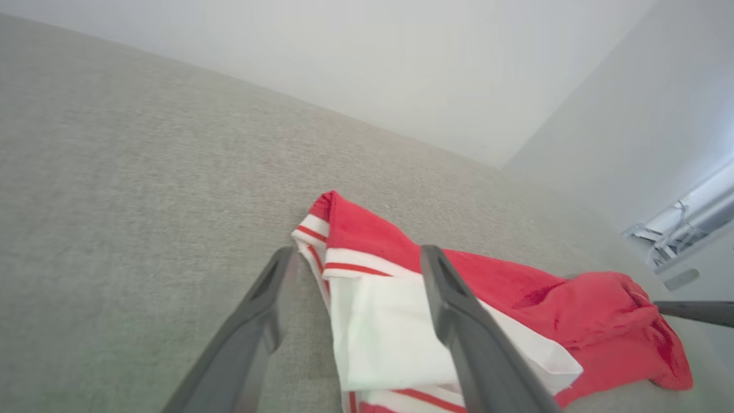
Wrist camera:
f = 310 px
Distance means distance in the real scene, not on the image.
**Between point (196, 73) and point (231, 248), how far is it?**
22.4 cm

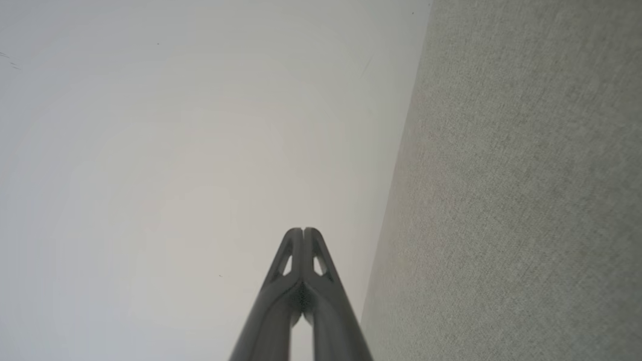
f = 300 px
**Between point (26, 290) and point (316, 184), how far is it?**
84.3 cm

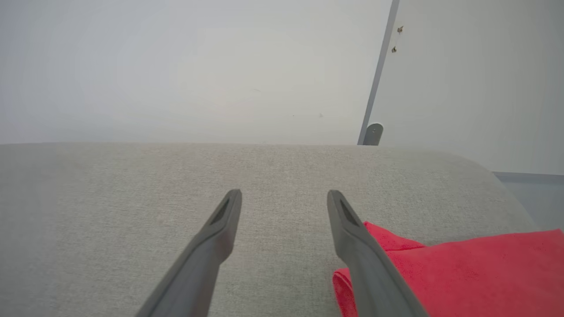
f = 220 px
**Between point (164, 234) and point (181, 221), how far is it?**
2.1 cm

